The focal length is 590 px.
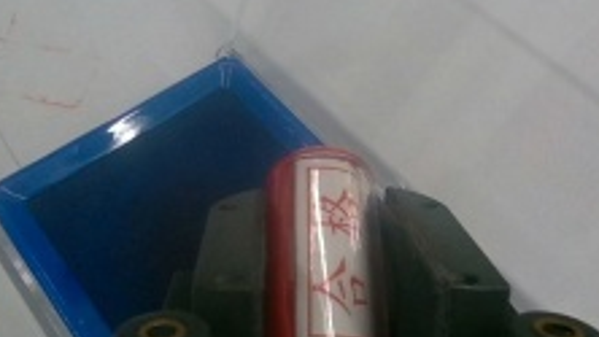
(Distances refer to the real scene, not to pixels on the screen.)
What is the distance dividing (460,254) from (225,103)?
0.109 metres

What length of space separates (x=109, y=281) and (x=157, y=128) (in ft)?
0.157

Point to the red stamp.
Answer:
(322,276)

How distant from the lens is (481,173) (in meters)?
0.182

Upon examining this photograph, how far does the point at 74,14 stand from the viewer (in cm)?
21.2

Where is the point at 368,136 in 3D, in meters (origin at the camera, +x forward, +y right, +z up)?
(0.188, 0.022, 0.010)

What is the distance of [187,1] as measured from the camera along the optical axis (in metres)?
0.220

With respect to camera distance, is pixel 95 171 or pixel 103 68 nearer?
pixel 95 171

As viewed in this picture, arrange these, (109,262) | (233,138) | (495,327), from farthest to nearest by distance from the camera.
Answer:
1. (233,138)
2. (109,262)
3. (495,327)

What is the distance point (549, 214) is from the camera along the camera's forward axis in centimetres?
17.7

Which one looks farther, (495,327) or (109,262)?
(109,262)

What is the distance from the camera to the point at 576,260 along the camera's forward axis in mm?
169

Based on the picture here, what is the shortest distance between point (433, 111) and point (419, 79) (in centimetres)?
1.1

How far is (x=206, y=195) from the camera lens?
15.6 centimetres

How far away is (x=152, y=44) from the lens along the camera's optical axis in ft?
0.679

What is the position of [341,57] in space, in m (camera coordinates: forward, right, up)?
(0.203, 0.014, 0.037)

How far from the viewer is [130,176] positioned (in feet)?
0.516

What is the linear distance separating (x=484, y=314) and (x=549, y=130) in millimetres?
116
